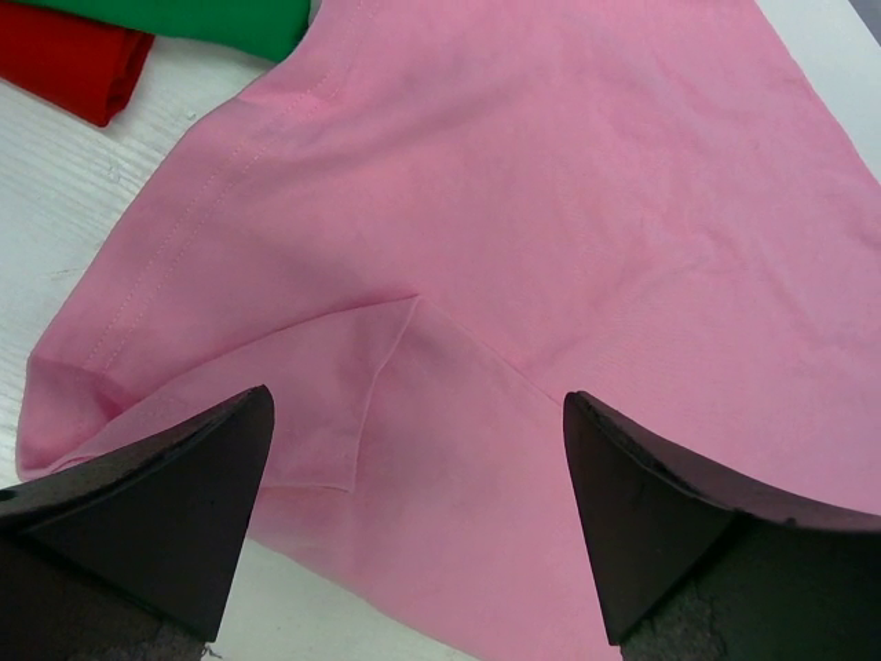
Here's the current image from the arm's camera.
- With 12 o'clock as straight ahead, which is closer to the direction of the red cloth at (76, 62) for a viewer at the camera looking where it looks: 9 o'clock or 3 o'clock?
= 9 o'clock
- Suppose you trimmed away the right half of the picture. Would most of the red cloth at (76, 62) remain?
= yes
